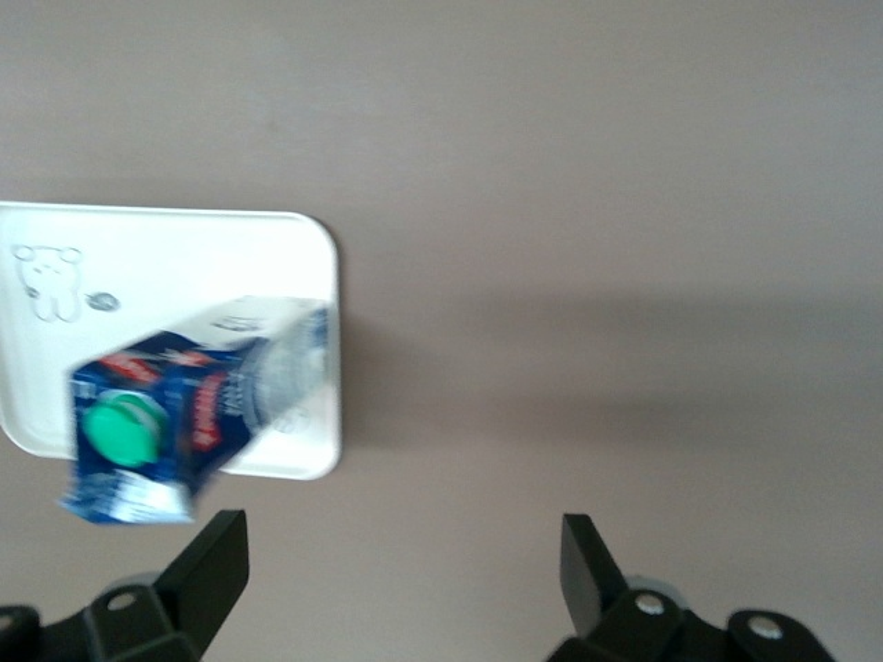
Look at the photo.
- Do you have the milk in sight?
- yes
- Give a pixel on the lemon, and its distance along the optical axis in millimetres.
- not in the image
